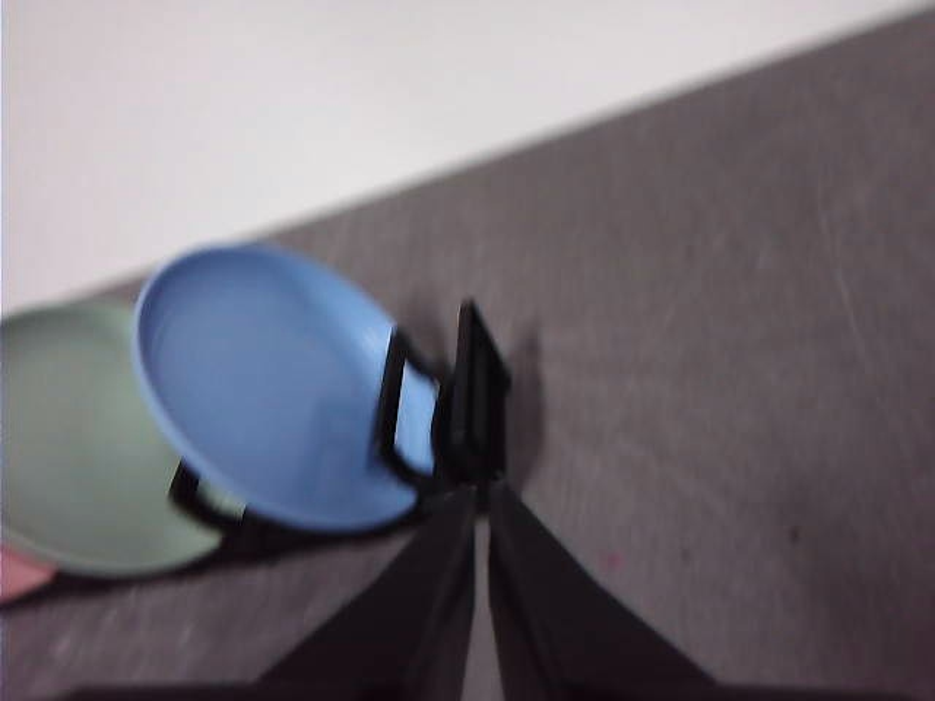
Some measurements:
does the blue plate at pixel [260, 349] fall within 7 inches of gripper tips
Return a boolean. False
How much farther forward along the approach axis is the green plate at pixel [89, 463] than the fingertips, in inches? ~10.3 inches.
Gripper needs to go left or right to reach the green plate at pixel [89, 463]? Left.
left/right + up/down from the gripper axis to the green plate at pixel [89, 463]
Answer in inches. Left by 9.7 inches and down by 5.8 inches.
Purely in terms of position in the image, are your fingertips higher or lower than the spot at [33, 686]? Higher.
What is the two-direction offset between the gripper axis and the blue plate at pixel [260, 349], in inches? Left by 5.4 inches and down by 3.0 inches.
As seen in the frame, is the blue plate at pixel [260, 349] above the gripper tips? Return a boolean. True.
